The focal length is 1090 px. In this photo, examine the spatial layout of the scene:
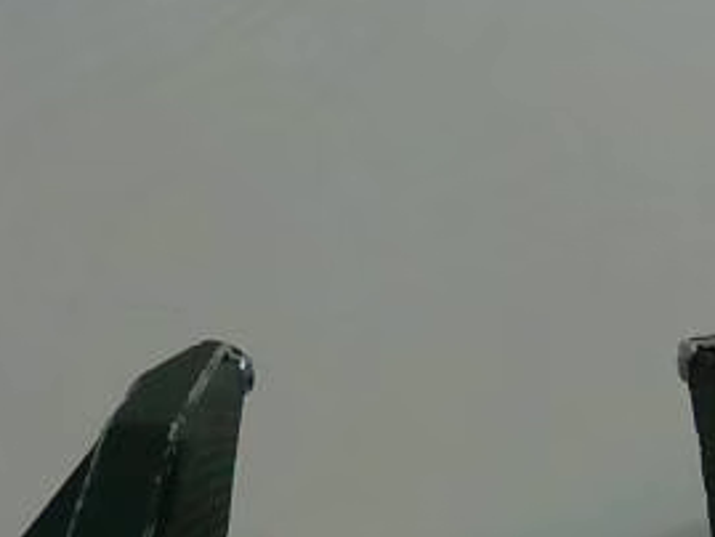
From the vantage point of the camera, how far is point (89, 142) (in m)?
0.381

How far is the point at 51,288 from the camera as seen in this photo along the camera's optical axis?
1.177 ft

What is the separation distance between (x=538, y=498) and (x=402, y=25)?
0.564 feet

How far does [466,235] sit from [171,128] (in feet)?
0.369

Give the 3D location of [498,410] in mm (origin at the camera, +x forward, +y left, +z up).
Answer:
(315, -41, -41)

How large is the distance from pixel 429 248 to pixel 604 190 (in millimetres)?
59

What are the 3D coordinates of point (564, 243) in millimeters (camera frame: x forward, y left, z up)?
(333, -64, 8)

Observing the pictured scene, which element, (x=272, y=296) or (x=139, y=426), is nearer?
(x=139, y=426)

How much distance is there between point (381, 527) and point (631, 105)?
158 millimetres

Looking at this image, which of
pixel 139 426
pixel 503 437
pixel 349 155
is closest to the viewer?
pixel 139 426

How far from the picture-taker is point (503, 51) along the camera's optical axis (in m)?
0.367

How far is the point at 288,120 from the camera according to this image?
1.211 ft

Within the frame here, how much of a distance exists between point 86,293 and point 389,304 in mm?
101

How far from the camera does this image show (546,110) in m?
0.354

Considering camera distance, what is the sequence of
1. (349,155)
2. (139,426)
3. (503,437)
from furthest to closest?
1. (349,155)
2. (503,437)
3. (139,426)

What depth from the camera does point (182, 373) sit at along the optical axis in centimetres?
9.9

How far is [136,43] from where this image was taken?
0.396 meters

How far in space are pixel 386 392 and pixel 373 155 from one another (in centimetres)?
8.2

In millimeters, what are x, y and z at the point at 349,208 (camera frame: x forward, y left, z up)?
(350, 3, 20)

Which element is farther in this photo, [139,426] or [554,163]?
[554,163]

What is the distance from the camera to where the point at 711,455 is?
10.8 centimetres

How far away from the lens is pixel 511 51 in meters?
0.367

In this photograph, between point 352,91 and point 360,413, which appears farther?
point 352,91
